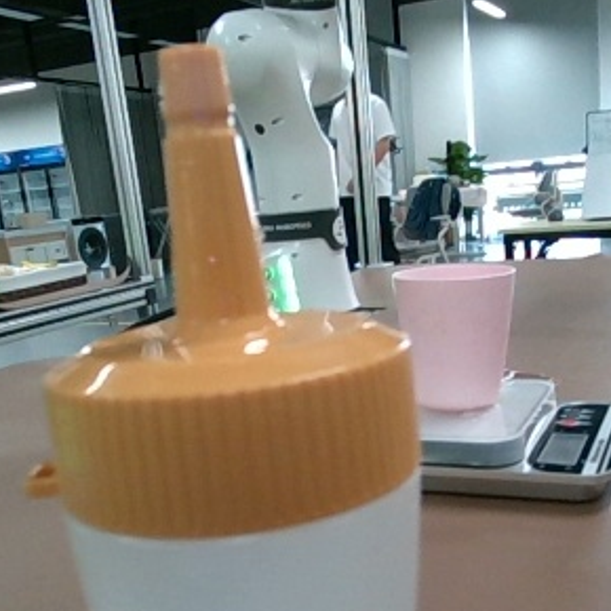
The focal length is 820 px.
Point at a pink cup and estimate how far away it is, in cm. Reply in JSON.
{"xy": [456, 308], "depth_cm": 47.8}
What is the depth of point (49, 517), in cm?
49.8
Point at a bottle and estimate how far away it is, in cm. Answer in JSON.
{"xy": [234, 439], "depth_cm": 9.5}
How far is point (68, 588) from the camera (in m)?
0.403
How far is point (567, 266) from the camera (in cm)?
148.0
